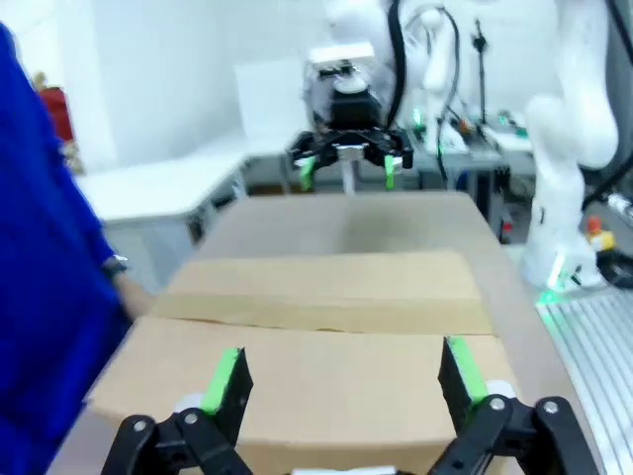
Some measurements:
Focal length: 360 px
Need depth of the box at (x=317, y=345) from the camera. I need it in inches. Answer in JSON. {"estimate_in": 11.7}
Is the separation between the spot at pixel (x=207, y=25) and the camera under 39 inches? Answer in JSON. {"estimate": false}
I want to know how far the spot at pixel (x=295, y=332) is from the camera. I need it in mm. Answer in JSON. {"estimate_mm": 314}
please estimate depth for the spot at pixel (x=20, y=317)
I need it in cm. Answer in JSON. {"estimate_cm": 31.2}
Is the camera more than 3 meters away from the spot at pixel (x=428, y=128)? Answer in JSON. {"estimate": false}
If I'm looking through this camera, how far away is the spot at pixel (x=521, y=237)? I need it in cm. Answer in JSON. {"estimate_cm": 212.2}
